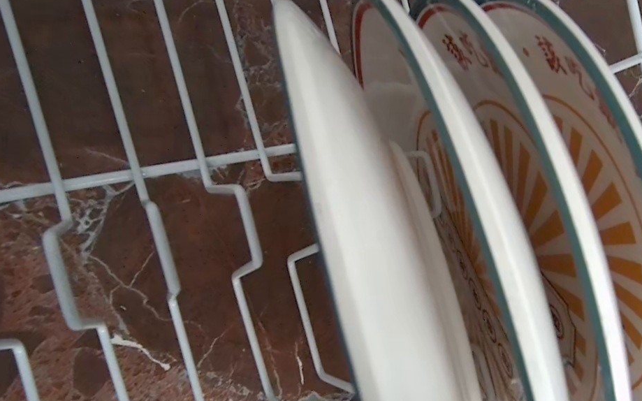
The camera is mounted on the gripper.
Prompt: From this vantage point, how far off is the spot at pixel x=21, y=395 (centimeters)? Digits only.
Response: 21.2

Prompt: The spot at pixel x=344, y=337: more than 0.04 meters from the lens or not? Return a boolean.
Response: True

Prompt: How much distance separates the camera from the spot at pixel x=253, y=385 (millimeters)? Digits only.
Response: 239

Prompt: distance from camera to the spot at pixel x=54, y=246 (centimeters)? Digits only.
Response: 22.4

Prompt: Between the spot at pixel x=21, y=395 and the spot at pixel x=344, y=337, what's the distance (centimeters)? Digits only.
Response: 18.9

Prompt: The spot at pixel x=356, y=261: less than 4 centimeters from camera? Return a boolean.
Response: False

